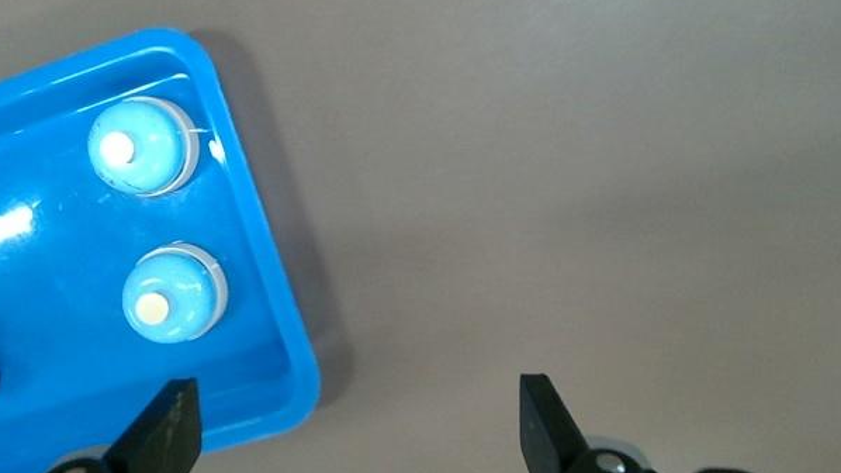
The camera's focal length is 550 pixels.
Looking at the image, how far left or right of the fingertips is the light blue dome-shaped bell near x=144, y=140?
137 millimetres left.
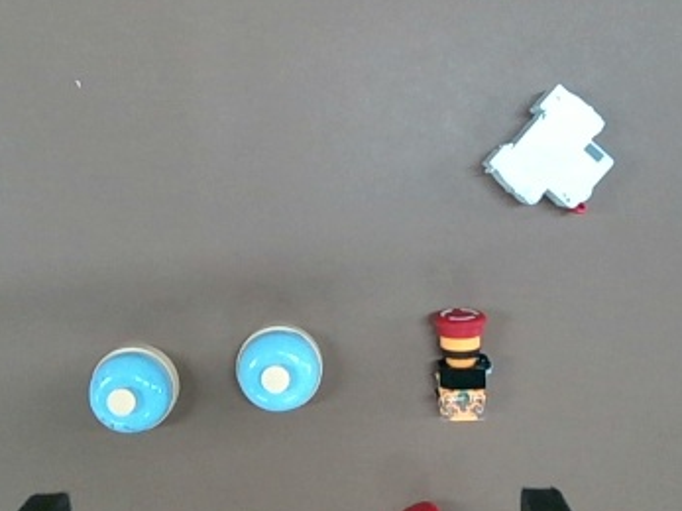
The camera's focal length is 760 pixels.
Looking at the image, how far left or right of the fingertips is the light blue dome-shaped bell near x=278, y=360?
34 millimetres left.
